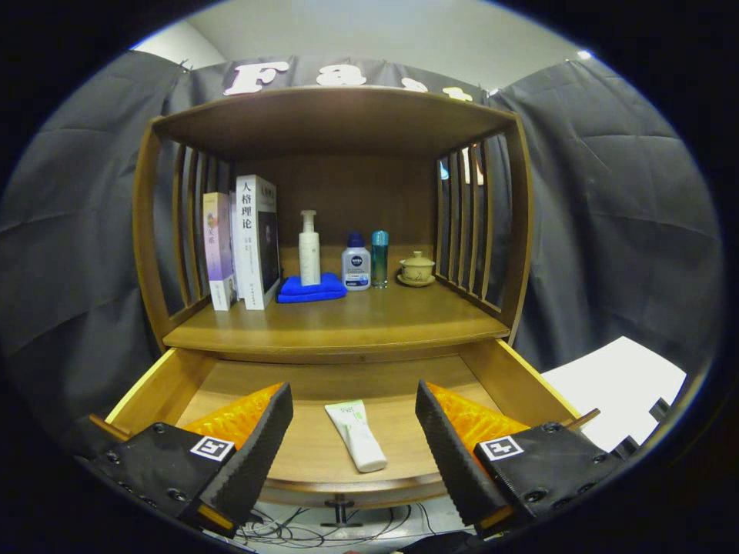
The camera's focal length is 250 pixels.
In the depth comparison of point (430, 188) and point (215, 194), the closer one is point (215, 194).
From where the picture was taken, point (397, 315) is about 16.0 inches away.
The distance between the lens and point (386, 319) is 15.2 inches.
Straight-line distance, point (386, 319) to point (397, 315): 1.1 inches.
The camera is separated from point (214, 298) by 15.6 inches.
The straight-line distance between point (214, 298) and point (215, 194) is 8.5 inches.
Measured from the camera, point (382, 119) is 13.9 inches away.
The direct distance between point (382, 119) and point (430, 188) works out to 11.8 inches.
